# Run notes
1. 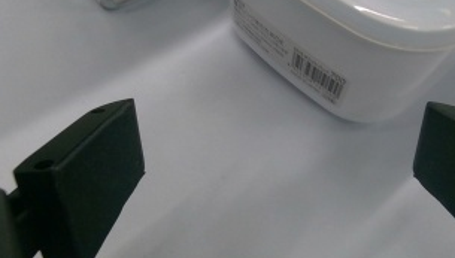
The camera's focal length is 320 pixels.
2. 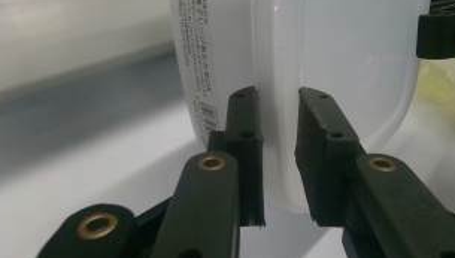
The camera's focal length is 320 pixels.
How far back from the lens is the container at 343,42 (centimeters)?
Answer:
around 16.0 cm
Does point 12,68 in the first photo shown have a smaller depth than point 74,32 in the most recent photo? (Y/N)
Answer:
Y
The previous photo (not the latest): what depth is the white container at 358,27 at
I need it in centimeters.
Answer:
around 9.5 cm
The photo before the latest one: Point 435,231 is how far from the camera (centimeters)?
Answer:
around 12.1 cm
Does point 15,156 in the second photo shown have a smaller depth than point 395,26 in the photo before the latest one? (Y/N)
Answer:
N
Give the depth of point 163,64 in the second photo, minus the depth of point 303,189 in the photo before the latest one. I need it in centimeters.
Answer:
11.5 cm
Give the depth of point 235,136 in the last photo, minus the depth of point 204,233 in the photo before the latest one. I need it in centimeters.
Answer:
-4.2 cm
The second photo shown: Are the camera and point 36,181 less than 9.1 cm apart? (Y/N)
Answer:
N
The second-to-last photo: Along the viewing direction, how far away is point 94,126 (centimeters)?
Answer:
around 8.0 cm
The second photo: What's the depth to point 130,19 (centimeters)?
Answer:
around 24.1 cm
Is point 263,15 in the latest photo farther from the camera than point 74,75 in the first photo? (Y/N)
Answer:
N
